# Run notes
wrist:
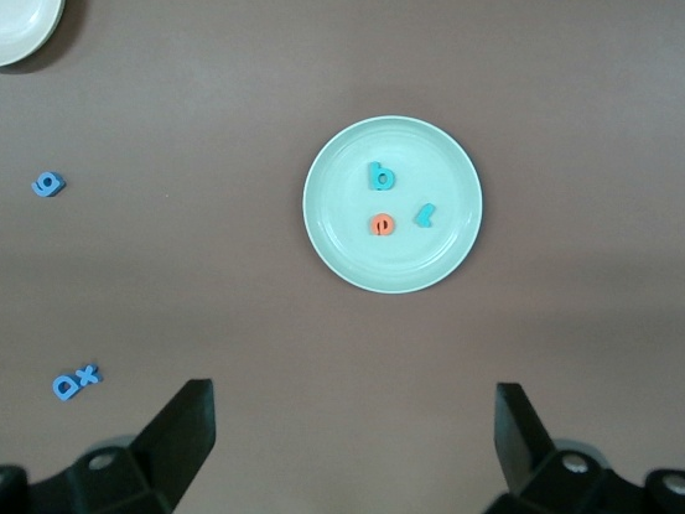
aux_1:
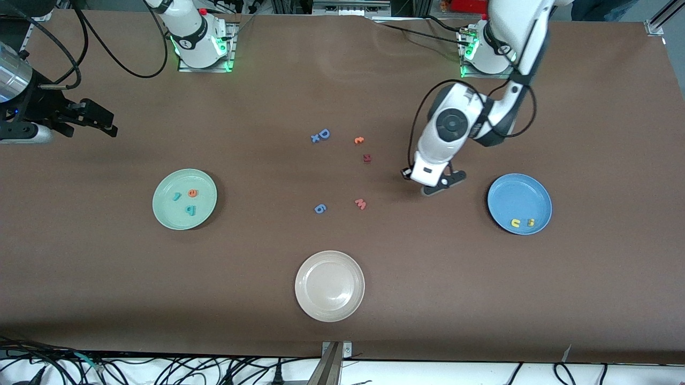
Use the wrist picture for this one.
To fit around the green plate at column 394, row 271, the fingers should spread 19.9 centimeters.
